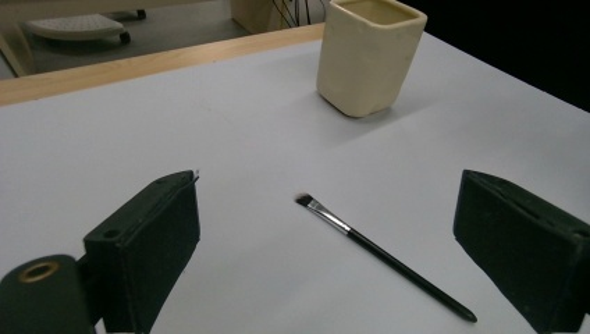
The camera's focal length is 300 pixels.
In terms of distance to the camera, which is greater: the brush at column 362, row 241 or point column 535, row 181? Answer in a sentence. For the brush at column 362, row 241 versus point column 535, row 181, the deeper object is point column 535, row 181.
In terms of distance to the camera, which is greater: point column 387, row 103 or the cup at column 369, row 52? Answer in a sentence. For point column 387, row 103 versus the cup at column 369, row 52, the deeper object is point column 387, row 103.
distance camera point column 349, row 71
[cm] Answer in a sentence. Point column 349, row 71 is at a depth of 30.8 cm.
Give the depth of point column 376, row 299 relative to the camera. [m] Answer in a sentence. The estimated depth of point column 376, row 299 from the camera is 0.207 m.
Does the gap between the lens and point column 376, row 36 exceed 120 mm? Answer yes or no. yes
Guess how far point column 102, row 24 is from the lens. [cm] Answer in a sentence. Along the camera's viewing axis, point column 102, row 24 is 154.1 cm out.
